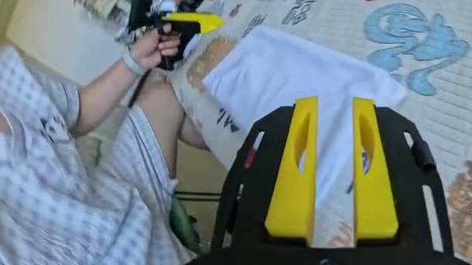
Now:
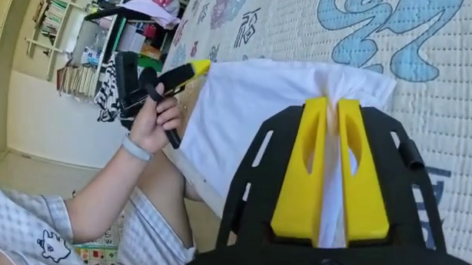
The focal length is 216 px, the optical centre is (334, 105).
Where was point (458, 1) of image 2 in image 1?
[462, 52]
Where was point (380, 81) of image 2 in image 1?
[398, 87]
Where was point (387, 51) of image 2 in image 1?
[407, 68]
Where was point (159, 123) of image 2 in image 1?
moved
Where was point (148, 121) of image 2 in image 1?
moved
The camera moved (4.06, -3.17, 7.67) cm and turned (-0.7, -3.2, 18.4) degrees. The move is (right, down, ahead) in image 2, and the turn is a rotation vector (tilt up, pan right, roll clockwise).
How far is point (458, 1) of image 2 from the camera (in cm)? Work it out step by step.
Match in image 1: (462, 52)
Lens distortion: too large to triangulate
Depth ~ 15.2 cm
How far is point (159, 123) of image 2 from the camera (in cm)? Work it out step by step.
Match in image 1: it moved, so can't triangulate
Depth ~ 29.7 cm
